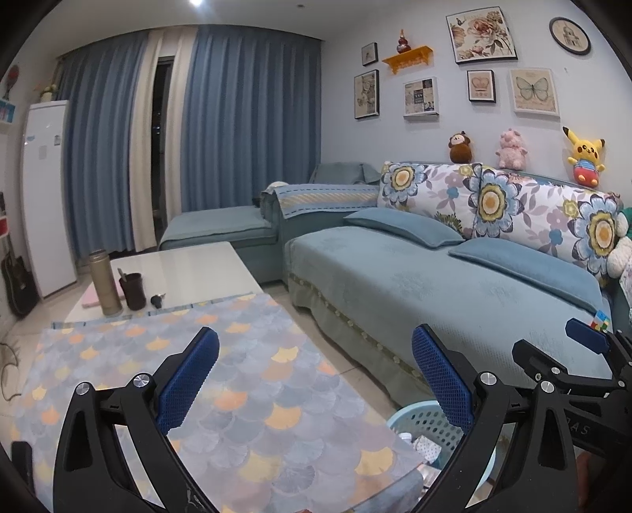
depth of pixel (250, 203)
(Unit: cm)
234.7
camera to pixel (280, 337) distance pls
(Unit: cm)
49.2
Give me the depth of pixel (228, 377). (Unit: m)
0.375
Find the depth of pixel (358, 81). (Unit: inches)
68.5
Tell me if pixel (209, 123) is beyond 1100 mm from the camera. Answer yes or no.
Yes.
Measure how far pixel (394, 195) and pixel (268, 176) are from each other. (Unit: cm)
149.1
